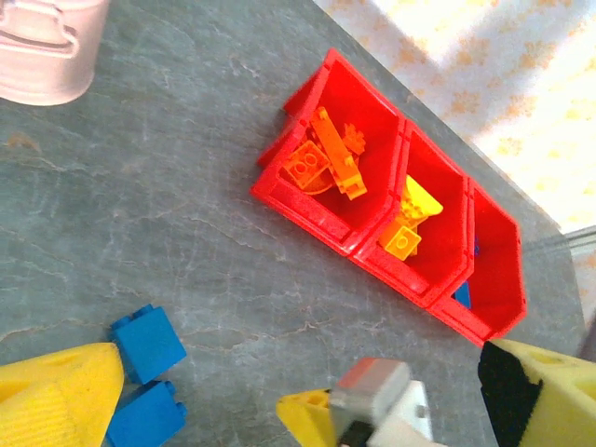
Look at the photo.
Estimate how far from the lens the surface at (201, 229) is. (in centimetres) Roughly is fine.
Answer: 32 centimetres.
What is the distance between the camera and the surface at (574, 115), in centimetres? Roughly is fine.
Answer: About 63 centimetres.
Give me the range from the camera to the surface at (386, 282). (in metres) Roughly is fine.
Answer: It's roughly 0.39 metres from the lens.
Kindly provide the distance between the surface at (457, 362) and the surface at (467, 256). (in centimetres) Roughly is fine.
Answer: It's about 15 centimetres.
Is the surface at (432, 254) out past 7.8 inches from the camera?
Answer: Yes
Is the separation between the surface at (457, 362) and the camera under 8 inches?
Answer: No
